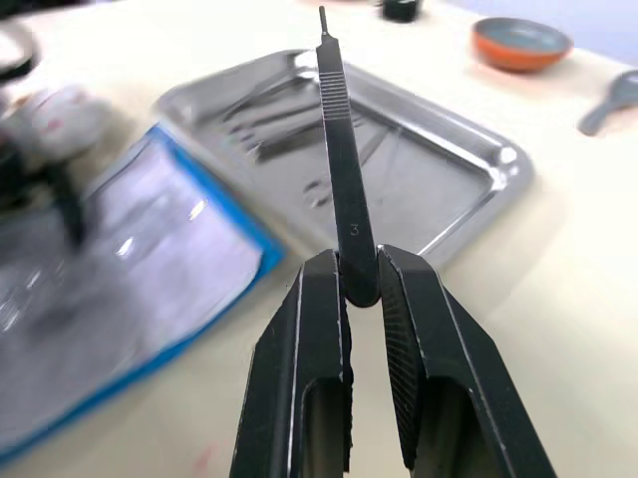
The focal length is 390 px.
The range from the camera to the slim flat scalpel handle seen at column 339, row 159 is 11.5cm.
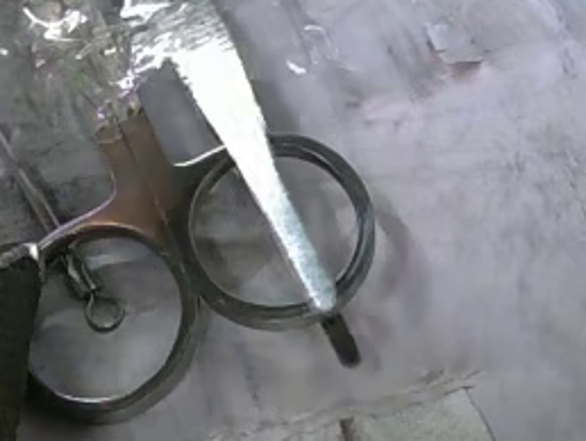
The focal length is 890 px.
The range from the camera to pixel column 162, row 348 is 9.9cm.
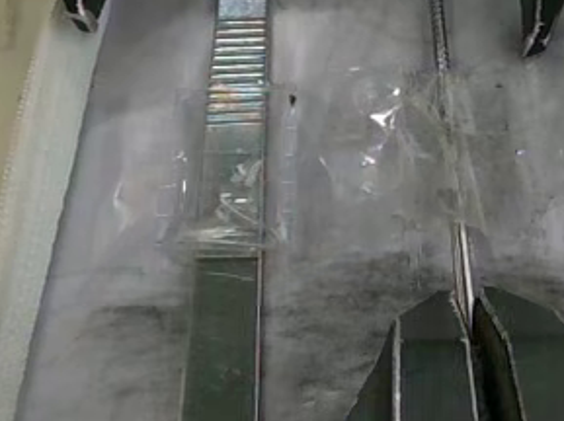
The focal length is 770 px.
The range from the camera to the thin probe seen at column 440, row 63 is 12.4cm.
